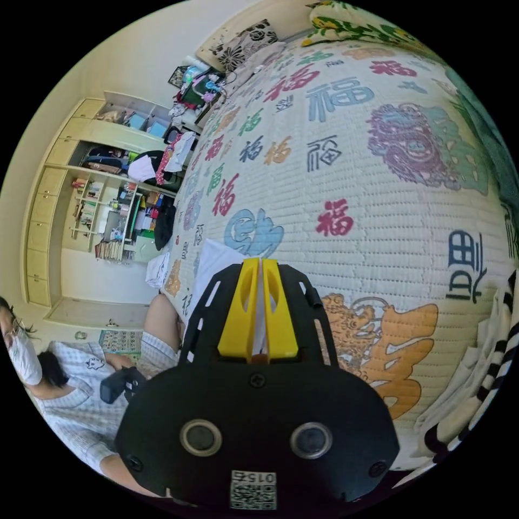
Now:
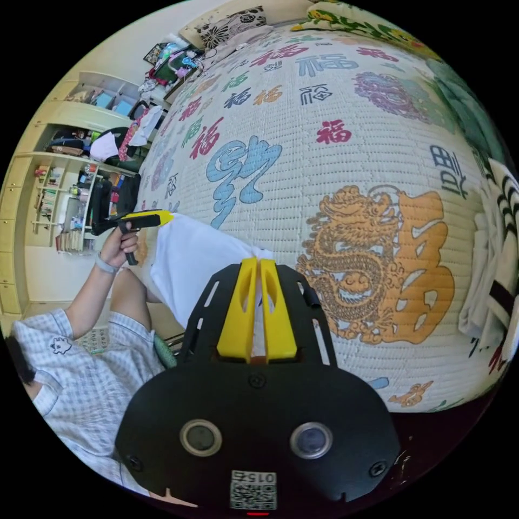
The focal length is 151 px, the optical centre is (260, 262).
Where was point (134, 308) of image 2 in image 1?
[166, 331]
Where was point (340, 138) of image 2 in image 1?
[339, 229]
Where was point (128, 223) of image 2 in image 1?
moved
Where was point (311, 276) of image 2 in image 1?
hidden
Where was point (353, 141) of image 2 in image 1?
[353, 235]
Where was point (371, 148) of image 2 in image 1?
[370, 247]
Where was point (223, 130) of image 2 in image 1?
[237, 192]
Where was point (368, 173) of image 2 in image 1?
[359, 281]
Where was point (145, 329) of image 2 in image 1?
[173, 351]
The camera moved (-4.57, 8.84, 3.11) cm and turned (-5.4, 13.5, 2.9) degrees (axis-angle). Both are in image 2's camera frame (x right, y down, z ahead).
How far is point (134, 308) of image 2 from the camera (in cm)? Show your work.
Match in image 1: (166, 331)
Lens distortion: too large to triangulate
Estimated depth ≈ 40.3 cm
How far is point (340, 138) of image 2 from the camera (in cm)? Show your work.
Match in image 1: (339, 229)
Lens distortion: too large to triangulate
Estimated depth ≈ 12.3 cm
